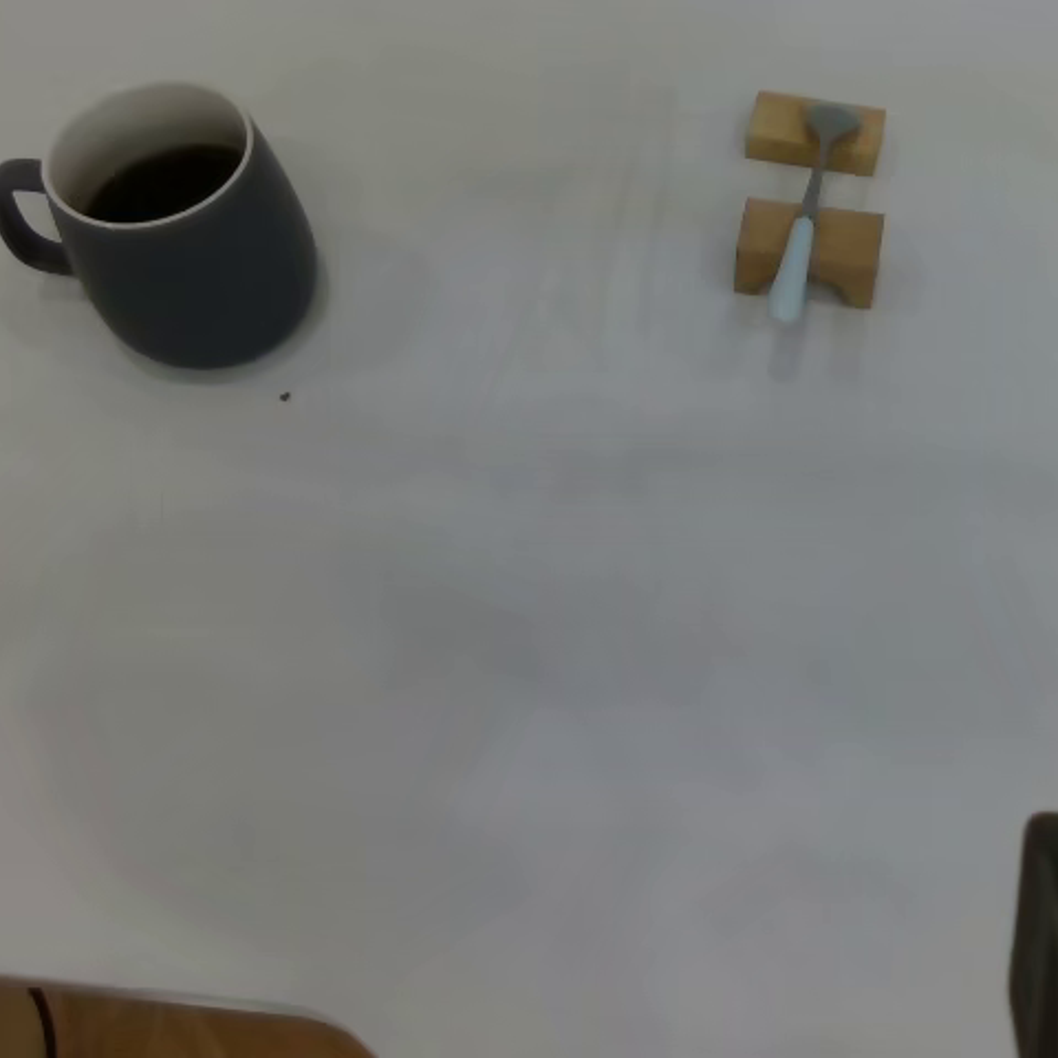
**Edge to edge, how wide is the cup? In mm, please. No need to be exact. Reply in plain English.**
90 millimeters

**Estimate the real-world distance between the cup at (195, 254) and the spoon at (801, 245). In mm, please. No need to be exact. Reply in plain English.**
Approximately 241 millimeters.

